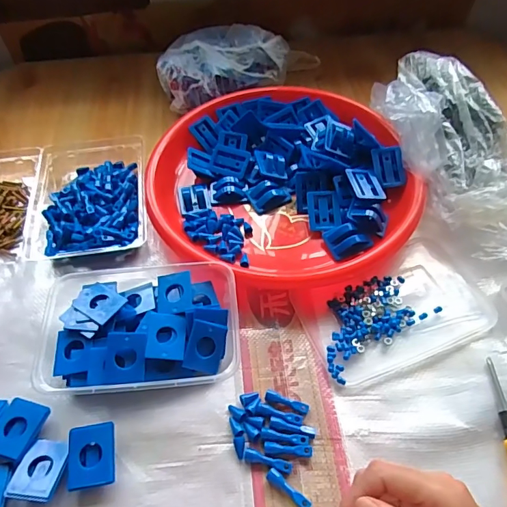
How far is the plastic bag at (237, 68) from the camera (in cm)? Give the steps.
Opposite edges: (170, 106), (320, 59)
True span ≈ 21.7 cm
Span in the image = √((320 − 170)² + (106 − 59)²) = 157 px
Focal length ≈ 440 px
Depth = focal length × true span / span in the image = 440 × 21.7 / 157 = 60.8 cm
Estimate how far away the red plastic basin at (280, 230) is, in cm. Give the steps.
Opposite edges: (143, 185), (425, 185)
True span ≈ 31.5 cm
Span in the image = 425 − 143 = 282 px
Depth = focal length × true span / span in the image = 440 × 31.5 / 282 = 49.1 cm
